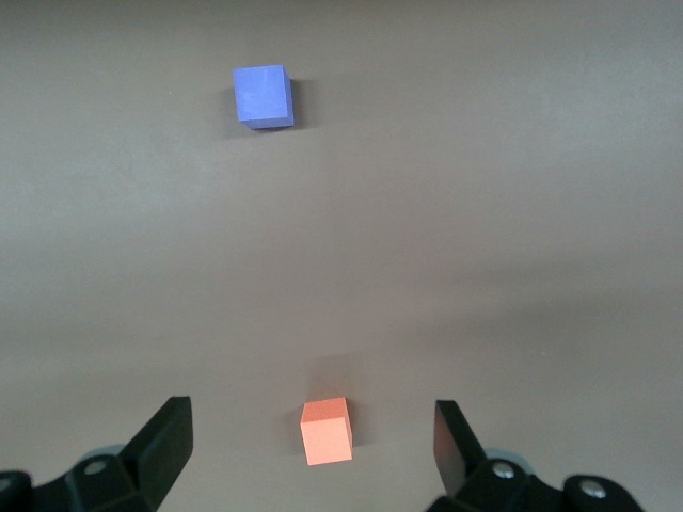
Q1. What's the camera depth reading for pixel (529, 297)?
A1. It's 58.0 centimetres away.

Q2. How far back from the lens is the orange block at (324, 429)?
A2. About 55.2 centimetres.

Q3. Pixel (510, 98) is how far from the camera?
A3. Pixel (510, 98) sits about 53.9 centimetres away.

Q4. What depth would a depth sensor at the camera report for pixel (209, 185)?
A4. Depth: 55.7 centimetres.

